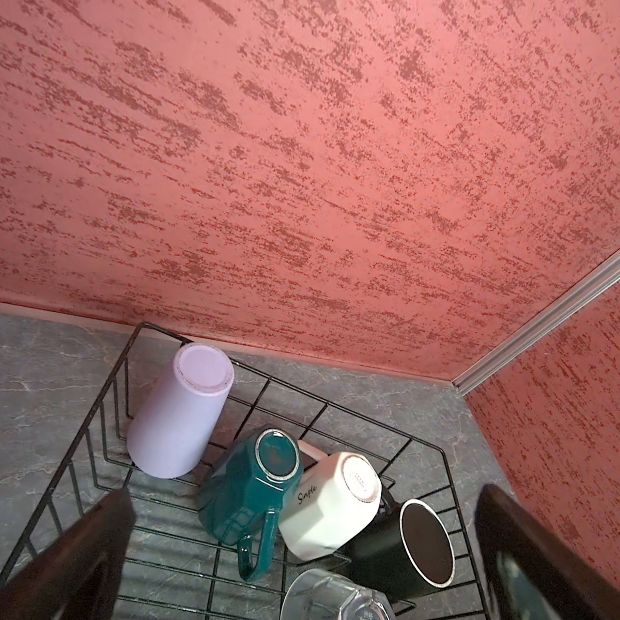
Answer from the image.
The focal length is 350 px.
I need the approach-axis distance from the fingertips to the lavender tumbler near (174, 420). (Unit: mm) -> around 190 millimeters
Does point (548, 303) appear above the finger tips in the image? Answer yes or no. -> yes
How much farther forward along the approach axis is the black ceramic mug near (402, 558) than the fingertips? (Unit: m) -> around 0.15 meters
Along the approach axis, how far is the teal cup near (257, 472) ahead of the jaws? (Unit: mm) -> around 159 millimeters
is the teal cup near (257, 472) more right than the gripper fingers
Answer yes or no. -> no
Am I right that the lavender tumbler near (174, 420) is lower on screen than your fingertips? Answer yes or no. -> no
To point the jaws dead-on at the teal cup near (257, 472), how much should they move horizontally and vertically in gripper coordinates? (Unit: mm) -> 39 millimeters left, 178 millimeters down
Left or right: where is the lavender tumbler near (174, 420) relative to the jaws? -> left
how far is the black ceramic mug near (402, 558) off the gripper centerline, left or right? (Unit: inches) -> 4 inches right
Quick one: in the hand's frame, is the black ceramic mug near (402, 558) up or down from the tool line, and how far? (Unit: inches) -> 11 inches down
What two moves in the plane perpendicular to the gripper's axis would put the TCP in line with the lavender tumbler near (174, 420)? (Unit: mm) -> 118 millimeters left, 149 millimeters down
